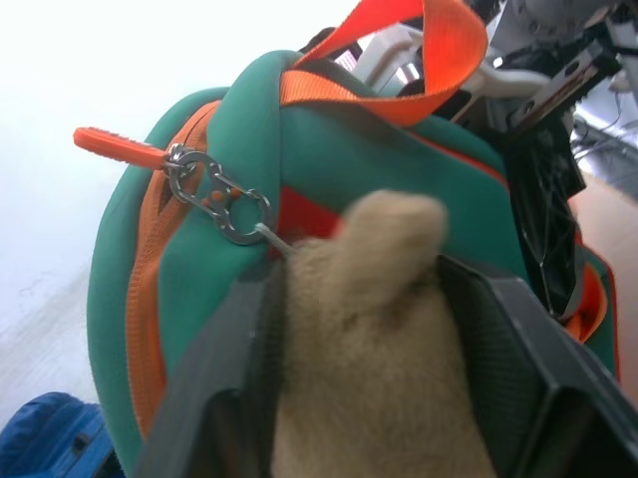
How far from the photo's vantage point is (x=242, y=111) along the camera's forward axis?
0.11 m

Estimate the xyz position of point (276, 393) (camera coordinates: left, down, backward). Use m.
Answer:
(0.008, 0.031, -0.080)

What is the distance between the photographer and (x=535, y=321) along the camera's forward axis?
0.07 meters

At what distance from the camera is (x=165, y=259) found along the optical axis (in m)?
0.10

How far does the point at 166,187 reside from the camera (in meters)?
0.11

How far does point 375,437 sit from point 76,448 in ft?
2.17

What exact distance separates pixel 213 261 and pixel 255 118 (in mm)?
42

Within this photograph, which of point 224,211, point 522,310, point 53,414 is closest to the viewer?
point 522,310

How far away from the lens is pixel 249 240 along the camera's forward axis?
3.87 inches

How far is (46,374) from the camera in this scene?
0.69 meters

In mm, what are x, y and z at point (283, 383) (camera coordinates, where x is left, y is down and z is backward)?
(7, 30, -83)

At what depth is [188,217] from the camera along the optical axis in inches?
3.97

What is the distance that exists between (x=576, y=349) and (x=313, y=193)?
0.07 meters

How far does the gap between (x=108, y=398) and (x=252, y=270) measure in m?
0.06

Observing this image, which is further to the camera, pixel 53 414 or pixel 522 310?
pixel 53 414

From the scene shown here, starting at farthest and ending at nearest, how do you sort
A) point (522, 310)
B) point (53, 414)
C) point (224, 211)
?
1. point (53, 414)
2. point (224, 211)
3. point (522, 310)

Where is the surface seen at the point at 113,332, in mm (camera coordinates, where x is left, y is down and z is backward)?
(53, 24, -101)

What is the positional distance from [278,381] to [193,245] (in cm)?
4.0

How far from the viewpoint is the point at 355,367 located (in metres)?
0.08

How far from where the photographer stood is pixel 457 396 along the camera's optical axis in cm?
8.0

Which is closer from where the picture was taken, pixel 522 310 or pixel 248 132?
pixel 522 310

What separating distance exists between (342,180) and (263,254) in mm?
33

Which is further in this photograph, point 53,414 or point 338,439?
point 53,414
